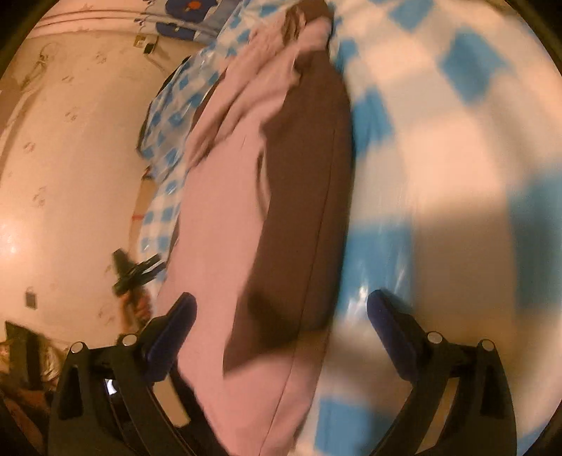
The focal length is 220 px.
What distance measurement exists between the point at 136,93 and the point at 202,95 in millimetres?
731

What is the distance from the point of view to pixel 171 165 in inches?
31.67

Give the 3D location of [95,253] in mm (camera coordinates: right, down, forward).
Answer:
(-933, 102, 786)

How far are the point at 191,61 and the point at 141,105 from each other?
58.4 cm

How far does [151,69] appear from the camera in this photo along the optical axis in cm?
89.9

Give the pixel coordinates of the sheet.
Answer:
(457, 140)

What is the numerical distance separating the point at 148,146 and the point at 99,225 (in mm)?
472

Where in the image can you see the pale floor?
(70, 175)

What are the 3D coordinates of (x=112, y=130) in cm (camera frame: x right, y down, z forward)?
(-94.5, -57.8, 83.3)

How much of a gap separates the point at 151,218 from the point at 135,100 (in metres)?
0.825

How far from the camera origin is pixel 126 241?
89.6cm

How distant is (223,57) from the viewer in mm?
561

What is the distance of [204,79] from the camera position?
2.056 feet

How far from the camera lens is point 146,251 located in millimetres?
756

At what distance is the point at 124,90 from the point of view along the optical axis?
854 mm

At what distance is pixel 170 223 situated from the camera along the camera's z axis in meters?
0.708
